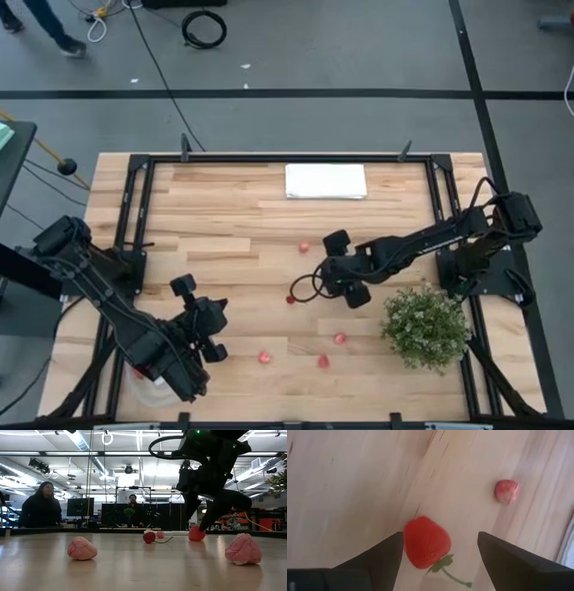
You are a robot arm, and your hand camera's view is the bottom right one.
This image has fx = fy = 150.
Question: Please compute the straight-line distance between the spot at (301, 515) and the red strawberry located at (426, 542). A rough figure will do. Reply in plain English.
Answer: The vector from the spot at (301, 515) to the red strawberry located at (426, 542) has a length of 0.09 m.

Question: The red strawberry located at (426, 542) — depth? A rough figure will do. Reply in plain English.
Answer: As far as I can tell, the red strawberry located at (426, 542) is 0.11 m from the camera.

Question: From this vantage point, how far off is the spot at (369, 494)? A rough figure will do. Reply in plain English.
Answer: In camera coordinates, the spot at (369, 494) has a depth of 0.12 m.

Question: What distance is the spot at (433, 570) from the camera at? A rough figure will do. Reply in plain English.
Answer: The spot at (433, 570) appears at a camera distance of 0.15 m.

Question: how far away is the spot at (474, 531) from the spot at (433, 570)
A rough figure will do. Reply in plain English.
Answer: A straight line from the spot at (433, 570) to the spot at (474, 531) would be 0.06 m long.

